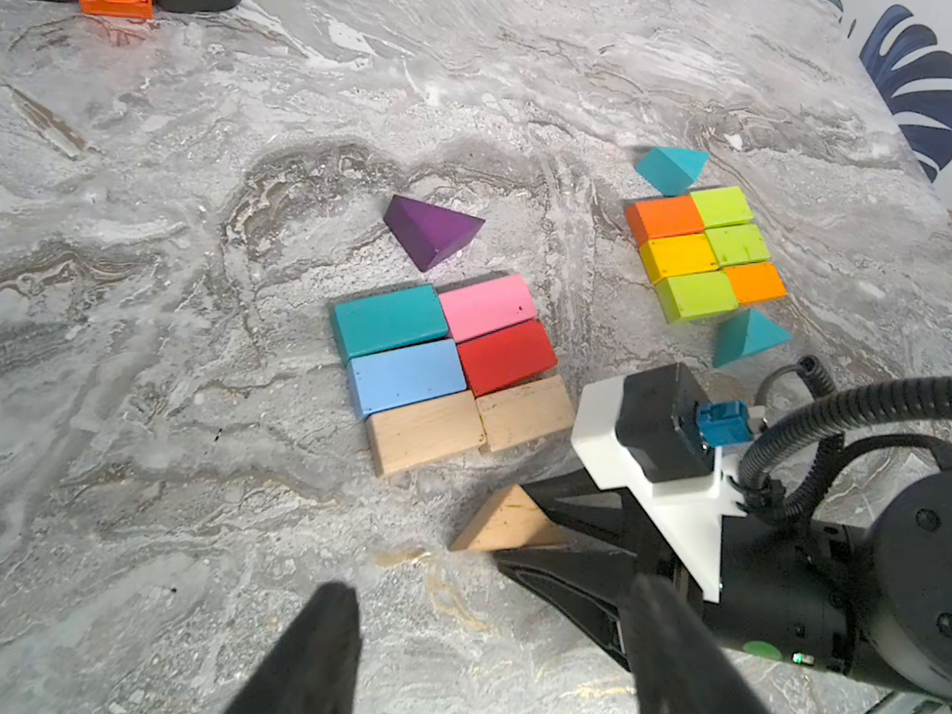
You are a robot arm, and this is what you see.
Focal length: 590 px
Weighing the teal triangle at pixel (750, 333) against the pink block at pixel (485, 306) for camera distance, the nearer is the pink block.
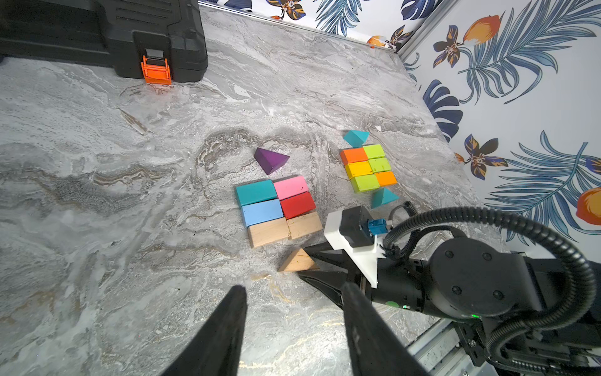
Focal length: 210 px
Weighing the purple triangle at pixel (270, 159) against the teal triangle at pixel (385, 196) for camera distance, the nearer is the purple triangle.
